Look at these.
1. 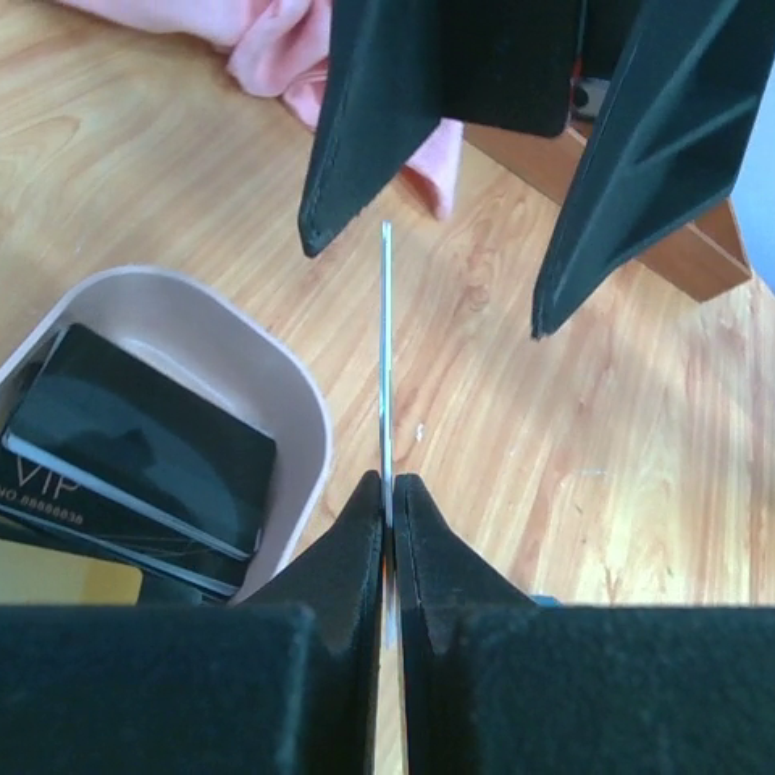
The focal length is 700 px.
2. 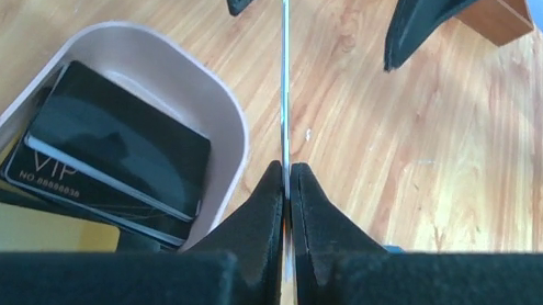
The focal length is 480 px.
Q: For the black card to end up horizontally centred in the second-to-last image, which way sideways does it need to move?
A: right
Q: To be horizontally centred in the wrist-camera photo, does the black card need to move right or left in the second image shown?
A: right
